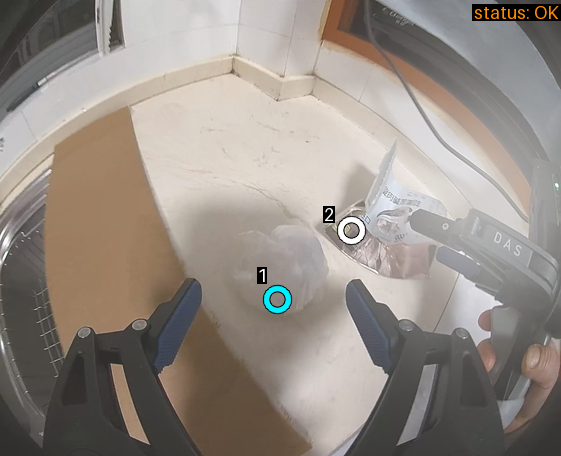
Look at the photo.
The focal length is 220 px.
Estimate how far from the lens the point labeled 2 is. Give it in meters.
0.207 meters
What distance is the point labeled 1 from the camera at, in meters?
0.151 meters
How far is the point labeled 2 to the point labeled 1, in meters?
0.105 meters
